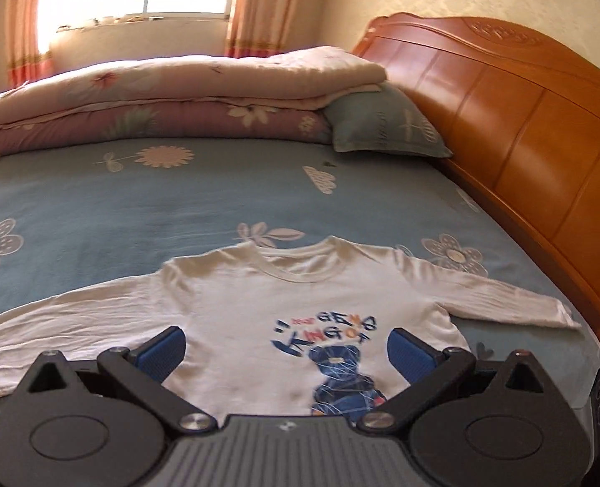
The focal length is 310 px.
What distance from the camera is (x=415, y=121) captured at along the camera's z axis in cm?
93.4

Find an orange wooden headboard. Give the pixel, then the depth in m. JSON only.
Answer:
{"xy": [519, 113], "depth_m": 0.726}

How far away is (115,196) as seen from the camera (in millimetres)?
537

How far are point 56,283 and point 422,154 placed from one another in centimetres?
105.9

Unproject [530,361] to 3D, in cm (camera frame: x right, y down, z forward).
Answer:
(7.4, 3.6, 7.3)

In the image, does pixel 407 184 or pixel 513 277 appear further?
pixel 407 184

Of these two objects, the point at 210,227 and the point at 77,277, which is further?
the point at 210,227

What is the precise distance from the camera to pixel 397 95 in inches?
38.01

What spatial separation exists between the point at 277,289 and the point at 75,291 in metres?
0.291

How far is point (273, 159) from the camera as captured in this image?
801 millimetres

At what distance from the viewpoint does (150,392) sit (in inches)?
2.62

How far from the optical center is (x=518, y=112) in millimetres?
728

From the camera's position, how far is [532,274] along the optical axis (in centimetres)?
62.4

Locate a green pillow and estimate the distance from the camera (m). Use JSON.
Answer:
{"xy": [386, 121], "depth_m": 0.887}

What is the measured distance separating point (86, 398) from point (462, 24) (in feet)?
4.804

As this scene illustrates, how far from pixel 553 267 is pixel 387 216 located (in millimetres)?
506

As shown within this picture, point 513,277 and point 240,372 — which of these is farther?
point 513,277

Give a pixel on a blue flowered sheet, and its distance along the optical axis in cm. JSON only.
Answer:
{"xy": [132, 208], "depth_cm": 51.9}

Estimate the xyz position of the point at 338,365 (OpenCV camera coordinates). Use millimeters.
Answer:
(48, 148, 358)

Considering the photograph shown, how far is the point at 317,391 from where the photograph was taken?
1.068ft
